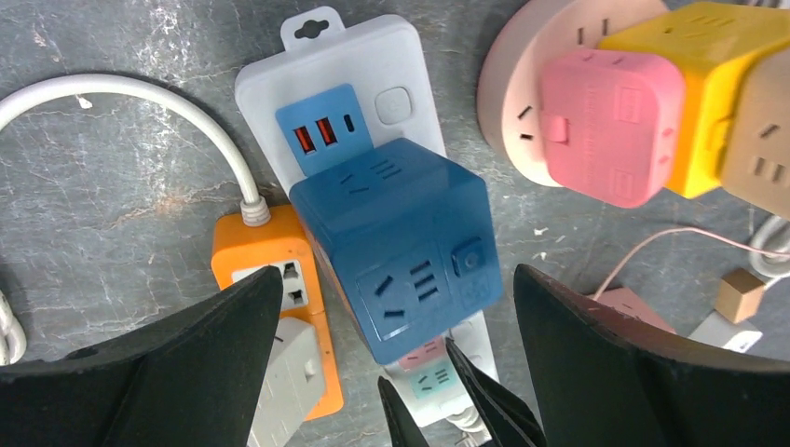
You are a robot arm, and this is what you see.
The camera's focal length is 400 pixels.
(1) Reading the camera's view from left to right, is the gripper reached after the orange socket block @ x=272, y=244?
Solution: Yes
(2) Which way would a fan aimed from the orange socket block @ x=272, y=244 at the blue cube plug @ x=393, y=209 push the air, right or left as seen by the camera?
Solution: Right
